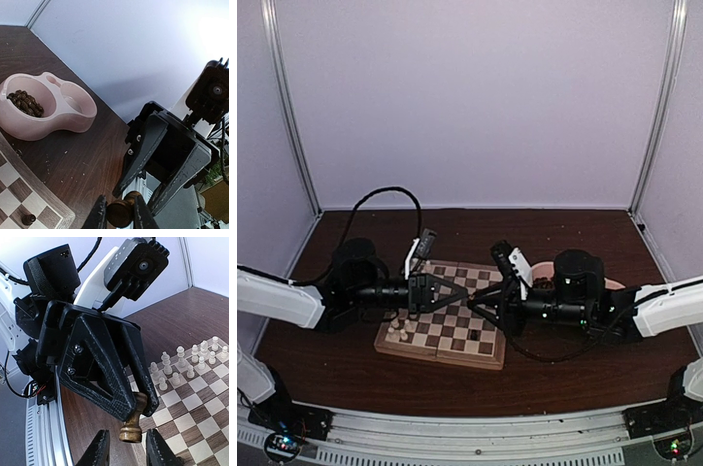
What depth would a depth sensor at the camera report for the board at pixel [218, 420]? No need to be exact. ~210mm
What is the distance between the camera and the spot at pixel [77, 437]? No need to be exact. ~310mm
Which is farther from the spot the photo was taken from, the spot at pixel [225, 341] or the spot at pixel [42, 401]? the spot at pixel [42, 401]
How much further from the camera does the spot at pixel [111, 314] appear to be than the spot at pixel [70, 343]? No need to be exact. ~35mm
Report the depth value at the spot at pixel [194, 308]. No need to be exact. ~534mm
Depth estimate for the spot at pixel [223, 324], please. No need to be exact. ~412mm
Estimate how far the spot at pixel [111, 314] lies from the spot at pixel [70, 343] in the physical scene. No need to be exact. ~57mm
